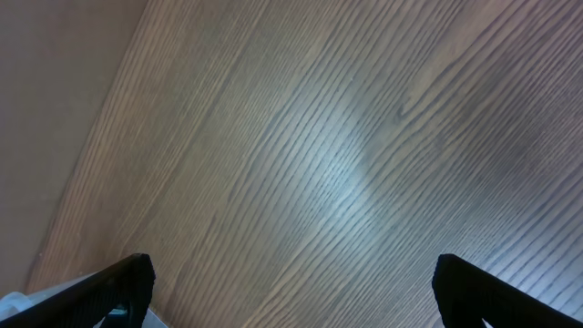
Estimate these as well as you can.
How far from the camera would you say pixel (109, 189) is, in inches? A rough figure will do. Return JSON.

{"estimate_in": 18}

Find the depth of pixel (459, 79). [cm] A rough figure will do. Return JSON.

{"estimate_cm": 30}

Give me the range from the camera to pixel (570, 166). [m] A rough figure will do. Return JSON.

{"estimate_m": 0.28}

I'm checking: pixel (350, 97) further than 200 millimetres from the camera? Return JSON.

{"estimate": true}

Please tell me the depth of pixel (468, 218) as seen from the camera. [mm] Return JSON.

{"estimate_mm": 309}

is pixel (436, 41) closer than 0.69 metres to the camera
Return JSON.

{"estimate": true}

